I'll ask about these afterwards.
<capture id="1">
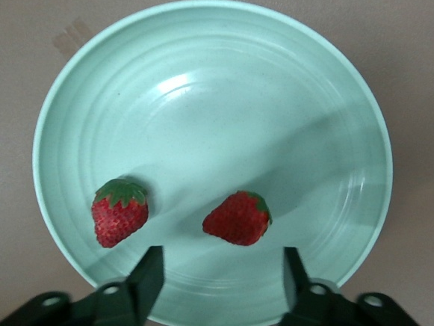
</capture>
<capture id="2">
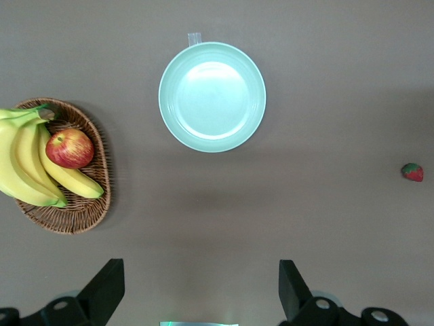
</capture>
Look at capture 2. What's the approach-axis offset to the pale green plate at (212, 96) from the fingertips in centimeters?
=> 35.1
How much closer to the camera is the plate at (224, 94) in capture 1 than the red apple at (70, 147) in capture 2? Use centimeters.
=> 30.1
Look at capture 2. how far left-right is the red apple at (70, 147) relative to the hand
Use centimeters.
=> left by 25.7
